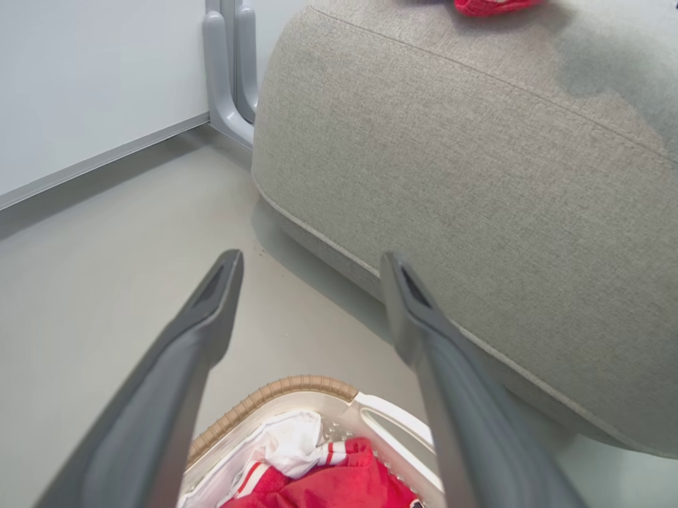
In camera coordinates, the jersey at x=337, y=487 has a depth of 0.245 m.
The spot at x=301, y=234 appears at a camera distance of 0.452 m.
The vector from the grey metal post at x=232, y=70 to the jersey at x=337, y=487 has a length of 0.668 m.
